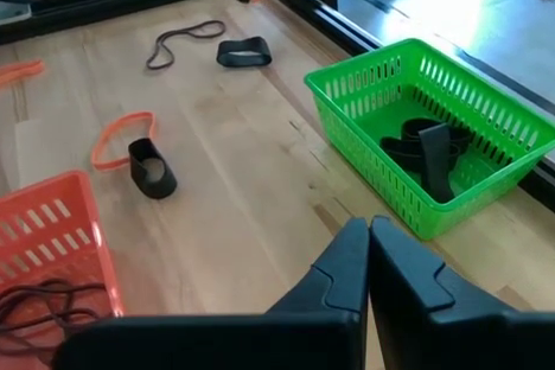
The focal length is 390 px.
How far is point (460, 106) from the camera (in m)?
0.306
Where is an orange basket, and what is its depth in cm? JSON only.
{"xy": [25, 240], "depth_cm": 22.5}
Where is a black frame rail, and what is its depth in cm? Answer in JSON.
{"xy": [68, 8], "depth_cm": 46.8}
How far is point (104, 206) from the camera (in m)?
0.278
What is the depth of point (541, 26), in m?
2.247
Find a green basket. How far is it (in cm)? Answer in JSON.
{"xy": [402, 83], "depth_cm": 34.4}
